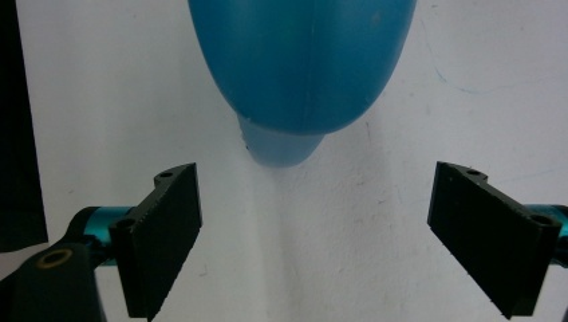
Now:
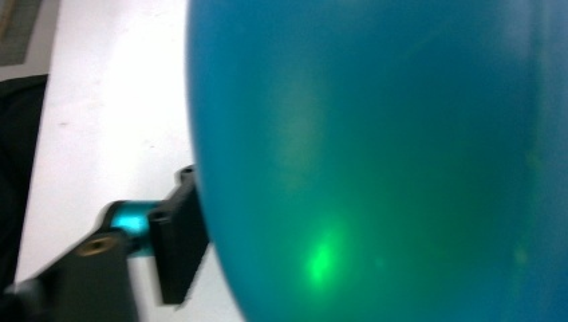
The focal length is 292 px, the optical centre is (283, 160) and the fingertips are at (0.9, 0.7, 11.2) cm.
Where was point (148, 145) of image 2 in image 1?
[129, 15]
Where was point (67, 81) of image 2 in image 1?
out of view
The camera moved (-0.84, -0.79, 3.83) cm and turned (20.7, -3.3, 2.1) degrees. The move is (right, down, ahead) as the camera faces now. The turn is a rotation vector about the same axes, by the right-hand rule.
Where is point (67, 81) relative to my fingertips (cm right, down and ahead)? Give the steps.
In image 1: out of view, so can't triangulate
Estimated depth: about 23.4 cm
Right of the camera: about -17.5 cm
Down from the camera: about -6.4 cm
From the fingertips = (right, down, depth) - fingertips = (-17.5, -6.4, 23.4) - (0.9, 0.7, 11.2) = (-18.4, -7.1, 12.2) cm
Between the fingers? no
